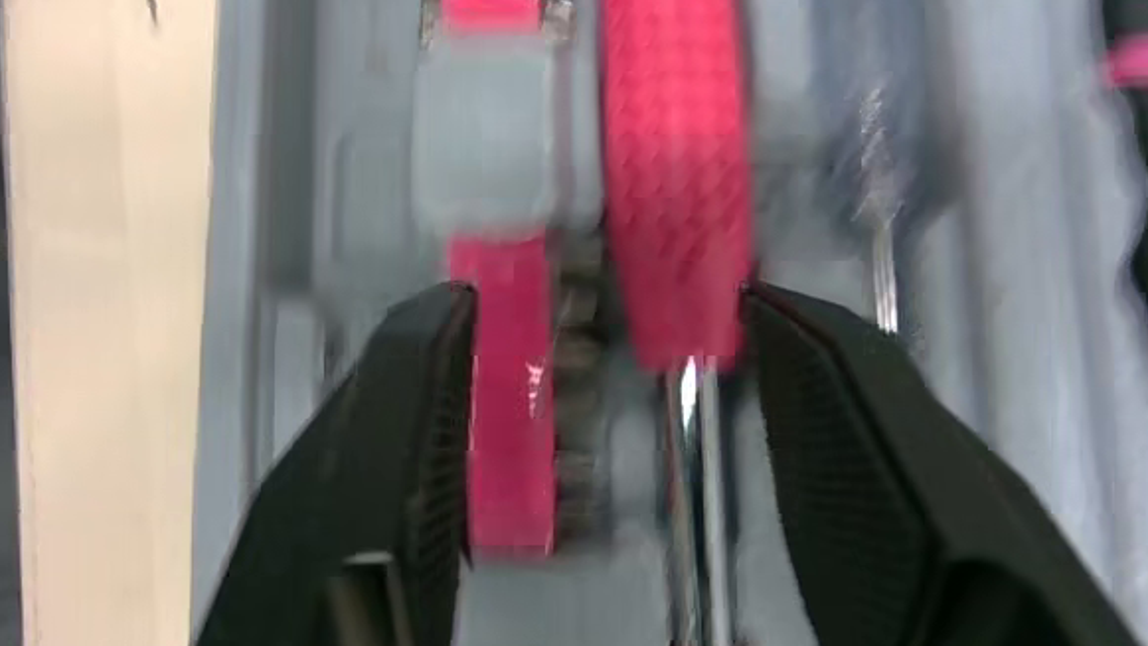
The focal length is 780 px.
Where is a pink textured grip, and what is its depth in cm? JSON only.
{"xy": [678, 180], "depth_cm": 11.3}
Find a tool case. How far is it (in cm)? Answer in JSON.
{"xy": [1030, 342], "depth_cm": 10.4}
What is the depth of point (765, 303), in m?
0.09
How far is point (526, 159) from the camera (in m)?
0.12
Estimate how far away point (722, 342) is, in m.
0.11
